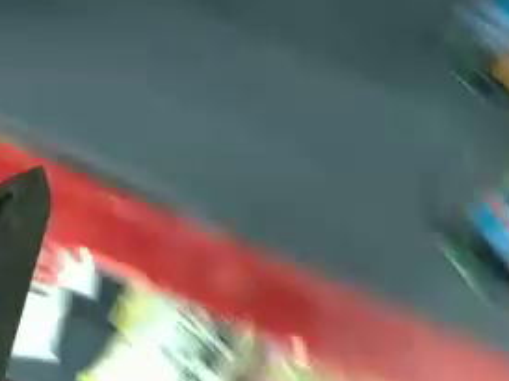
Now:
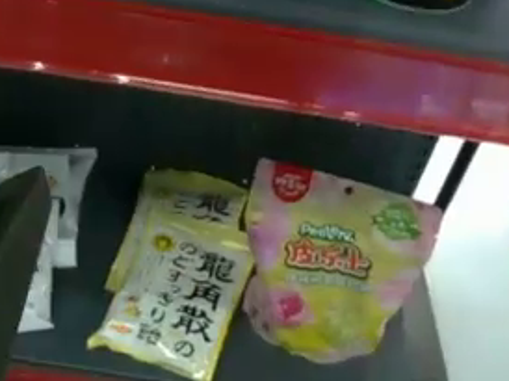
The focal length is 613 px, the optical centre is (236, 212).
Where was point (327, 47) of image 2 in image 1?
[394, 336]
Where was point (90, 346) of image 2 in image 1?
out of view
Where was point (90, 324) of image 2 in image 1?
[89, 361]
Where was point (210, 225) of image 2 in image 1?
hidden
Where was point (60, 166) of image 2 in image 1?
hidden
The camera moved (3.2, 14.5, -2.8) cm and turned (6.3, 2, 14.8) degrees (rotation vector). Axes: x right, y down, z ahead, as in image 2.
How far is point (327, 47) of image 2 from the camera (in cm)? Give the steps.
In image 1: (394, 336)
Lens distortion: small
With the camera's turn undone = (394, 336) rotated by (-6.3, -2, -14.8) degrees = (411, 363)
Parallax in y = 363 - 47 = 316 px
Pixels from centre = 363 - 212 = 151 px
Depth = (focal length × move down - pixels from centre × move ahead) / parallax = (613 × 14.5 - 151 × (-2.8)) / 316 = (8888.5 - (-422.8)) / 316 = 9311.3 / 316 = 29.5 cm
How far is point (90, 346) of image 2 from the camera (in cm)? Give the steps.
In image 1: out of view, so can't triangulate
Estimated depth ≈ 62.7 cm
